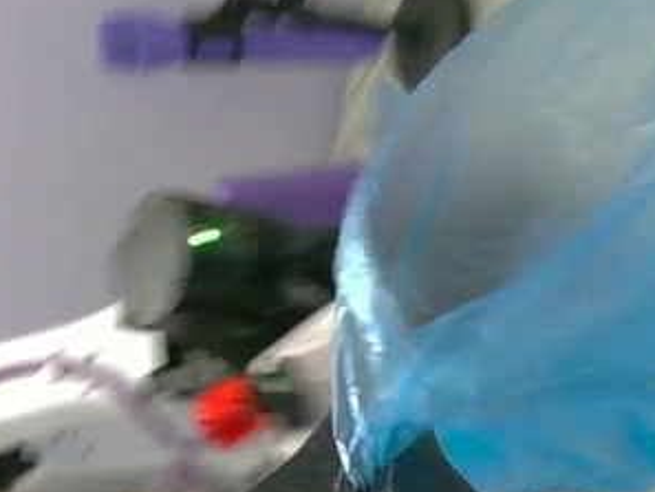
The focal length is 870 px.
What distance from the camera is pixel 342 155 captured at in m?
0.96

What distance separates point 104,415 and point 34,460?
0.358ft

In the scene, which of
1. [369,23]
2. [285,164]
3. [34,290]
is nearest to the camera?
[369,23]

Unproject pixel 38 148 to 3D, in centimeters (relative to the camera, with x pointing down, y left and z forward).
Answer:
(-9.2, 27.6, 86.8)

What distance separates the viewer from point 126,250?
14.68 inches

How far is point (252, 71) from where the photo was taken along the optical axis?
3.030 feet

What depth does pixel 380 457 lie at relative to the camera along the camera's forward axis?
0.10 metres

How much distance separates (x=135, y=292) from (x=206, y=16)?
388 millimetres

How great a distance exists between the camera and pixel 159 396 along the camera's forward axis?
0.45 m

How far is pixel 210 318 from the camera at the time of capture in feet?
1.14

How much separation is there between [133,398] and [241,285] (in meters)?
0.14

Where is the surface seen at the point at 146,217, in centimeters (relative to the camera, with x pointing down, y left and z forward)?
(-1.1, 7.3, 36.2)

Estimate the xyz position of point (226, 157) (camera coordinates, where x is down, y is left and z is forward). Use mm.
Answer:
(-94, 107, 950)

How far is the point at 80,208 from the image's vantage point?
909 millimetres

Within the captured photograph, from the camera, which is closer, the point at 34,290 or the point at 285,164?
the point at 34,290

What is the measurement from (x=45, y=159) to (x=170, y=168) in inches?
4.84

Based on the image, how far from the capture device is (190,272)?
0.33 metres

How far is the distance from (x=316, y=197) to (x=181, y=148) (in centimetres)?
29.6

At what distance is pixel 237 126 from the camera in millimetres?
940

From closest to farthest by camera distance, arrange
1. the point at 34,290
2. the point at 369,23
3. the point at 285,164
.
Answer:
1. the point at 369,23
2. the point at 34,290
3. the point at 285,164

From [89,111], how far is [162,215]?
56.3cm
